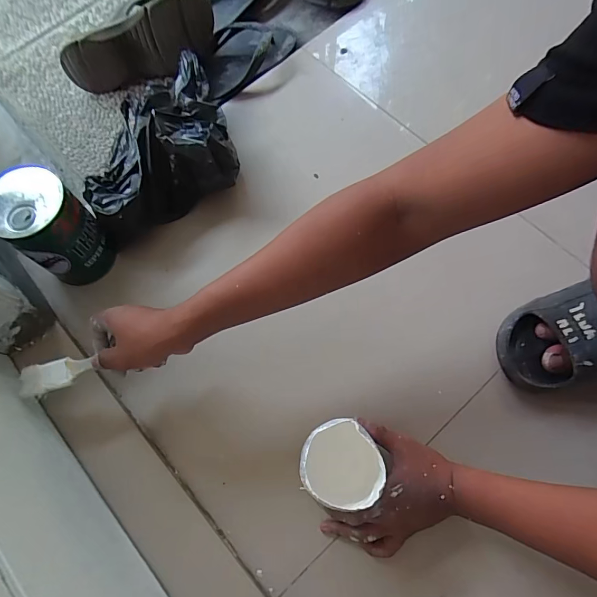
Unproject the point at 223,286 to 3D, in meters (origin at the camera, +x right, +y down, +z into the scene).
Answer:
(-0.074, -0.011, 0.387)

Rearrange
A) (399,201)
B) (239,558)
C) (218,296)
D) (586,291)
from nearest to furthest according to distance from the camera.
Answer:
1. (399,201)
2. (218,296)
3. (239,558)
4. (586,291)

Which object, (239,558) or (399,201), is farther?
(239,558)

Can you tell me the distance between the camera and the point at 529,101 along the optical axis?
0.25m

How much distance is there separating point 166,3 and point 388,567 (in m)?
0.84

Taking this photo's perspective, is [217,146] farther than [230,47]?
No

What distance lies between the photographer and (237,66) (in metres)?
0.72

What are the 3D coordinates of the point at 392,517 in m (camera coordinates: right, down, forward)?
(0.102, 0.239, 0.422)

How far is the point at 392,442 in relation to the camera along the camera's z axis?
448 mm

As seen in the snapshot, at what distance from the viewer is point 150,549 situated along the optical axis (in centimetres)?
43.4

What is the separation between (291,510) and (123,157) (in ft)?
1.88

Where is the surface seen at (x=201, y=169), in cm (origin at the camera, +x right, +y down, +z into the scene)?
(-13.2, -17.3, 55.1)

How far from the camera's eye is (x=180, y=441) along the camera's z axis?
19.75 inches

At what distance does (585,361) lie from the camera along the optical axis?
47.1 cm

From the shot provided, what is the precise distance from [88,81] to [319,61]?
39.5cm

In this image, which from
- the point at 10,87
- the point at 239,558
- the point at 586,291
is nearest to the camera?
the point at 239,558

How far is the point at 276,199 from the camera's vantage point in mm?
633

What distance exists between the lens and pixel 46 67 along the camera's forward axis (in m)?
0.75

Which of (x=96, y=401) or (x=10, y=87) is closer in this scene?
(x=96, y=401)

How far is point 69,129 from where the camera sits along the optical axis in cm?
70.1

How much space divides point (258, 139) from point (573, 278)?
549 mm

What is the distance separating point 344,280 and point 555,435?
35.6cm

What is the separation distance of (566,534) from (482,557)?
16.6 centimetres
